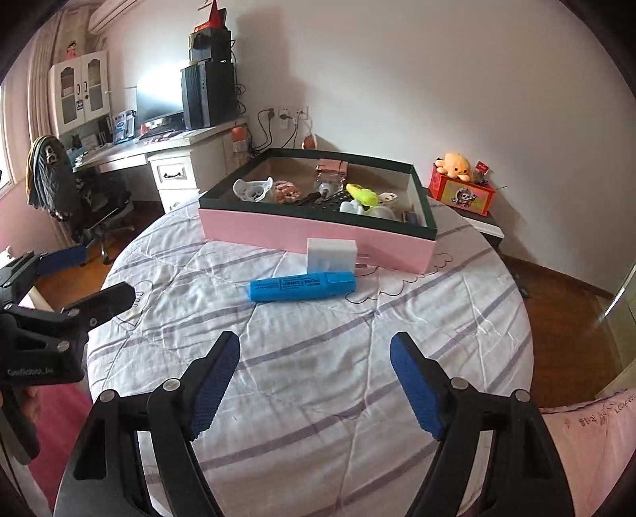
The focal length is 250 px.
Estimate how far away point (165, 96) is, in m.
1.018
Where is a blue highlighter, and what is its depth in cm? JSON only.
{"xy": [302, 286], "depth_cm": 22.5}
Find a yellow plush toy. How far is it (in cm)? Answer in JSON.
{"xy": [454, 165], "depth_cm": 95.1}
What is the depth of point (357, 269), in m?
0.262
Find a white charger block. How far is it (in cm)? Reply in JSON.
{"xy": [331, 255], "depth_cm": 23.4}
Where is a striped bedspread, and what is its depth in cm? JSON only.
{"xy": [318, 398], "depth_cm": 15.8}
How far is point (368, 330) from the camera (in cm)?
20.3
